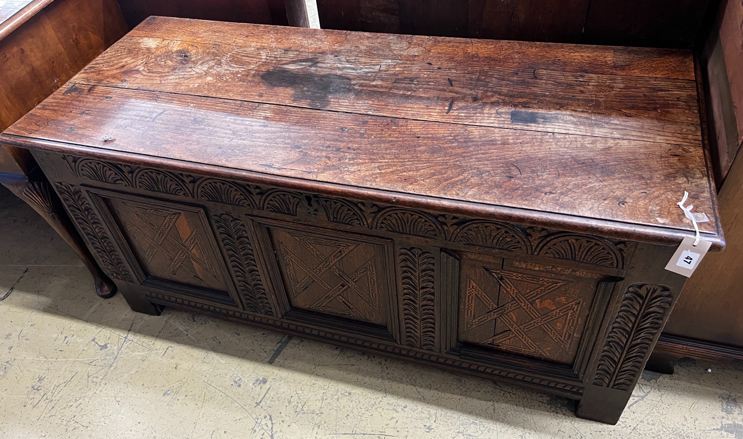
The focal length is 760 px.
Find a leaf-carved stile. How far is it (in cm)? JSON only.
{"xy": [632, 335], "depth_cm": 128.9}
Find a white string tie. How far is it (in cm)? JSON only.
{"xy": [689, 216], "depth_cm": 110.9}
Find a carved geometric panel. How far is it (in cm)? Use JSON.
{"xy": [522, 309], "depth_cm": 133.5}
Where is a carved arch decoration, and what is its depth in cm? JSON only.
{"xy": [580, 249], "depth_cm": 118.4}
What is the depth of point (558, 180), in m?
1.19
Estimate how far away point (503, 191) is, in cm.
117.9
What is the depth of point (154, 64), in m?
1.51
